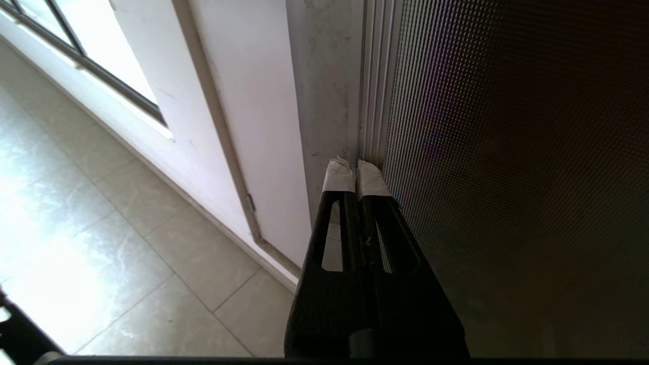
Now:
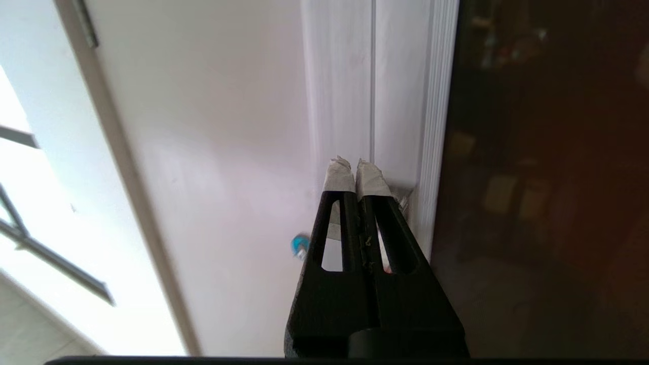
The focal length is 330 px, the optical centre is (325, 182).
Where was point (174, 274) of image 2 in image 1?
[214, 78]
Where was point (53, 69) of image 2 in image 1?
out of view
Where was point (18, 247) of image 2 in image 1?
[76, 67]
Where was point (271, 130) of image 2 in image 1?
out of view
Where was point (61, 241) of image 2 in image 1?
[112, 58]
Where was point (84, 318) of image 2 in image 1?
[141, 136]
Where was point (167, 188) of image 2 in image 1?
out of view
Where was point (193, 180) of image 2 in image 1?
out of view
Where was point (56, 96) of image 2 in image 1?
out of view
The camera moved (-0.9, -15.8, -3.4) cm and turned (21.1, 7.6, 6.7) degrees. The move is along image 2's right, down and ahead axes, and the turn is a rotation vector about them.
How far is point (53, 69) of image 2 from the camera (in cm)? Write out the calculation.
Match in image 1: out of view, so can't triangulate
Depth by eye ≈ 69.9 cm
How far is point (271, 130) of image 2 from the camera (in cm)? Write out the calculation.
Match in image 1: out of view, so can't triangulate
Depth by eye ≈ 48.5 cm
